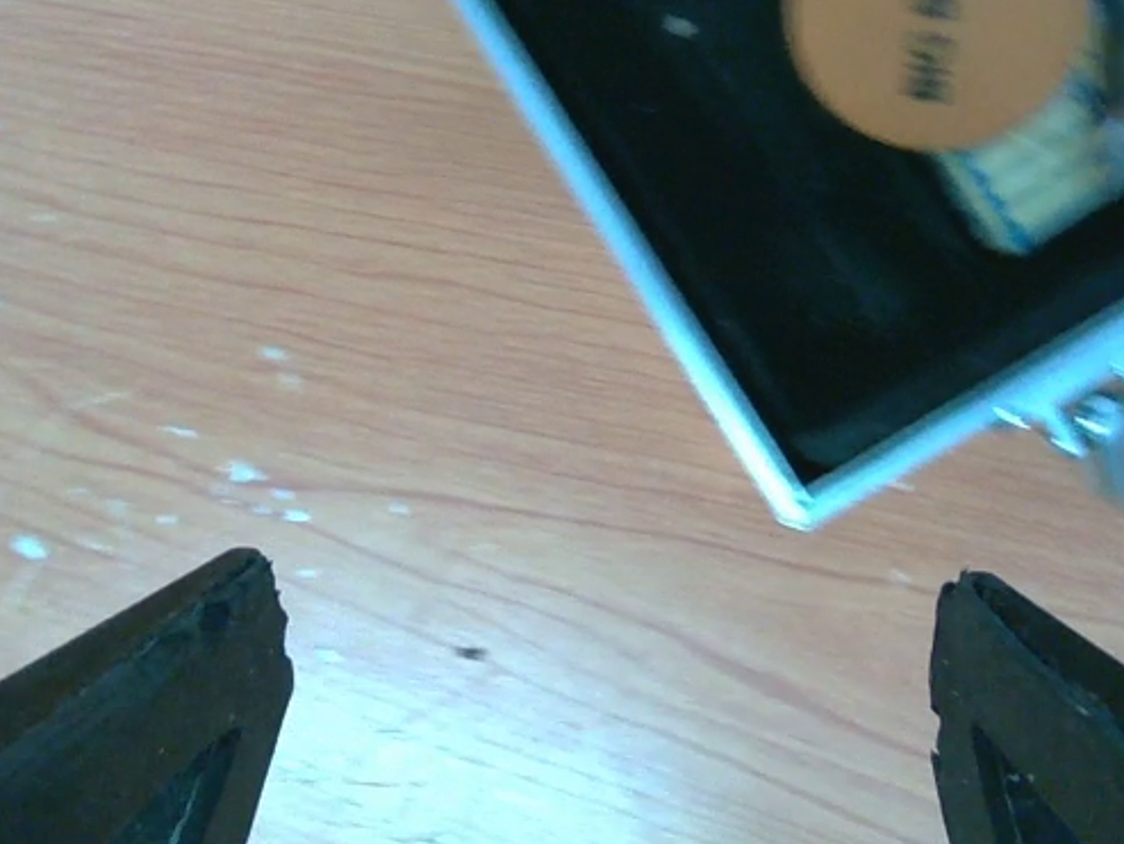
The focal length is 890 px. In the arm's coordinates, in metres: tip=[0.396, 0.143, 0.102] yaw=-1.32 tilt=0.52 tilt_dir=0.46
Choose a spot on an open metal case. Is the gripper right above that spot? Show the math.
Open metal case: at (629, 164)
Going straight down, the gripper lands at: (673, 463)
Error right in the picture ≈ -0.006 m
Error up in the picture ≈ 0.058 m
Picture right, in the arm's axes = (cos(yaw), sin(yaw)) = (cos(-1.32), sin(-1.32)) = (0.248, -0.969)
Picture up, in the arm's axes = (-sin(yaw), cos(yaw)) = (0.969, 0.248)
Move = error right × picture right + error up × picture up = -0.006 × (0.248, -0.969) + 0.058 × (0.969, 0.248) = (0.055, 0.020) m
New position = tip + move = (0.396, 0.143) + (0.055, 0.020) = (0.451, 0.163) m
Length of the move = √(0.055² + 0.020²) = 0.059 m
Lined up (within 0.02 m)? 0.059 ≥ 0.02, so no
